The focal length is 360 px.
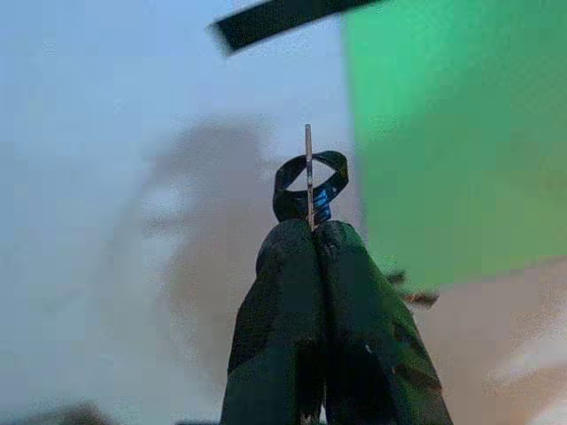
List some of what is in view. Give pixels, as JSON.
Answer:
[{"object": "keys", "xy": [309, 182]}]

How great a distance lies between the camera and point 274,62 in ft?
0.645

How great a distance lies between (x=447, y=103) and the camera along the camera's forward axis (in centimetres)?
21.9

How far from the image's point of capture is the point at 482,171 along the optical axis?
25.0 centimetres

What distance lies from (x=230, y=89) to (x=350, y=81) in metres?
0.068

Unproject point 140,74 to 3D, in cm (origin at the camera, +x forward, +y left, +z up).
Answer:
(19.3, 7.9, 7.5)

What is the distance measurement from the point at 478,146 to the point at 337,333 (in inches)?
8.78

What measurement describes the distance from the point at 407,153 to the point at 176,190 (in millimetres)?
153

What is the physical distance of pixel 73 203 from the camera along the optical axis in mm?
234

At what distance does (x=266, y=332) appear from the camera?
2.41 inches

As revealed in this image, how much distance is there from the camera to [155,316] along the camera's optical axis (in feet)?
1.001

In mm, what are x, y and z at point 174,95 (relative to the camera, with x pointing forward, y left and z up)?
(201, 63, 67)

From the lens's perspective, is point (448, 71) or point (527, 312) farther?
point (527, 312)

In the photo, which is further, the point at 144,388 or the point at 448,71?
the point at 144,388

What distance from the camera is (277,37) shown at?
7.45 inches

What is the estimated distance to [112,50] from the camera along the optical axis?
18.4 centimetres

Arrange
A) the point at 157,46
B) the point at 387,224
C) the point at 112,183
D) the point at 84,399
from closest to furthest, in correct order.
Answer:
the point at 157,46 < the point at 112,183 < the point at 387,224 < the point at 84,399

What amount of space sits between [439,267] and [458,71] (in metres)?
0.163
